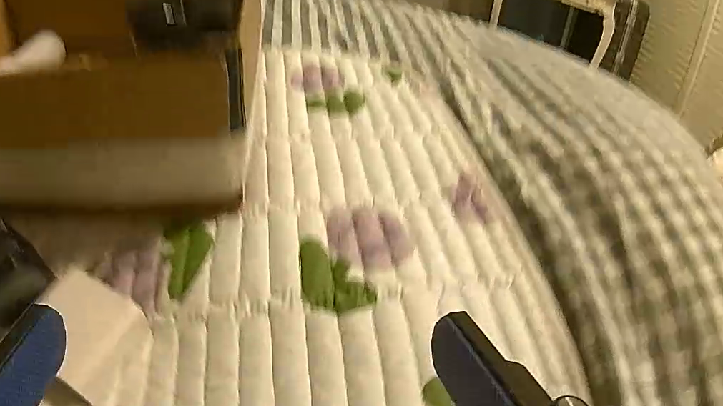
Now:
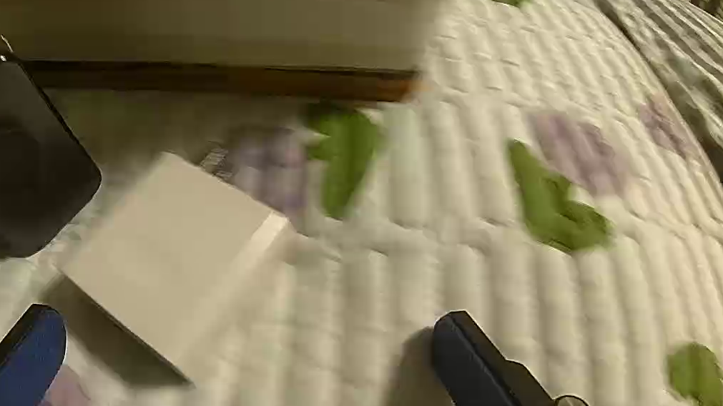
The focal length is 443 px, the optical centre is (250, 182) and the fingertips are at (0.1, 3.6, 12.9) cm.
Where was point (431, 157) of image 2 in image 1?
[243, 255]
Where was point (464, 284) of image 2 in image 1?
[257, 338]
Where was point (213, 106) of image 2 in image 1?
[107, 228]
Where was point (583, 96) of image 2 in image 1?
[389, 187]
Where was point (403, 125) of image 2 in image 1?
[230, 231]
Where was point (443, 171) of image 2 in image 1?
[248, 265]
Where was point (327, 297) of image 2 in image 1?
[174, 350]
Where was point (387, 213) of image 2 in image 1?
[209, 295]
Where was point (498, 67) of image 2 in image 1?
[316, 175]
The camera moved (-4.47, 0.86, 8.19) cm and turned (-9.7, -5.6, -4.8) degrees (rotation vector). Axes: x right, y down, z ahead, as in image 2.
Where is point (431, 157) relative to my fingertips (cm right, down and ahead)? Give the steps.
Same point in image 1: (243, 255)
Lens distortion: small
Without the rotation = (243, 255) rotated by (9.7, 5.6, 4.8) degrees = (283, 180)
Disparity in x = 283 − 431 = -148 px
Pixels from centre = 283 − 250 = 33 px
Depth = (focal length × move right − pixels from centre × move ahead) / disparity = (443 × (-4.47) − 33 × 8.19) / (-148) = (-1980.21 − 270.27) / (-148) = -2250.48 / (-148) = 15.2 cm
Right of the camera ≈ 6.6 cm
Down from the camera ≈ -0.9 cm
From the fingertips = (right, down, depth) − fingertips = (6.6, -0.9, 15.2) − (0.1, 3.6, 12.9) = (6.5, -4.5, 2.3) cm
Between the fingers? no
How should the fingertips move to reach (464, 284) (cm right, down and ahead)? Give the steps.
Same point in image 1: (257, 338)
Lens distortion: too large to triangulate
Estimated depth ≈ 11.5 cm
Right of the camera ≈ 6.2 cm
Down from the camera ≈ 2.9 cm
From the fingertips = (right, down, depth) − fingertips = (6.2, 2.9, 11.5) − (0.1, 3.6, 12.9) = (6.1, -0.7, -1.4) cm
Between the fingers? no
